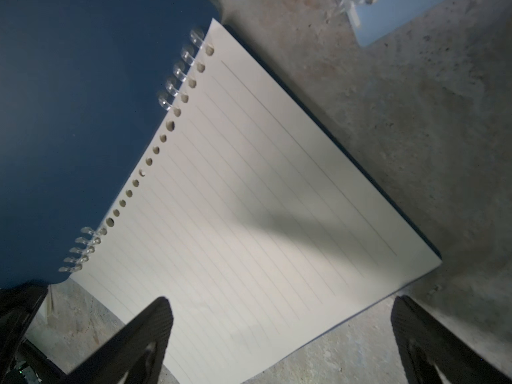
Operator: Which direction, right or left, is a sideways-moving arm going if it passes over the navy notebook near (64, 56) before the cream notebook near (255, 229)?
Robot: right
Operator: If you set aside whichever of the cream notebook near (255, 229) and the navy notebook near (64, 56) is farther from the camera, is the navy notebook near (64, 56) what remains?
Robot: yes
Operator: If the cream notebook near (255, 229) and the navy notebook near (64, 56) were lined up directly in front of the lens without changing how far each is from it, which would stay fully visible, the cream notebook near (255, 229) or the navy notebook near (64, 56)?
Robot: the navy notebook
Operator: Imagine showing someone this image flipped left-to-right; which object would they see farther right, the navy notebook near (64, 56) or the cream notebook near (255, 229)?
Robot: the navy notebook
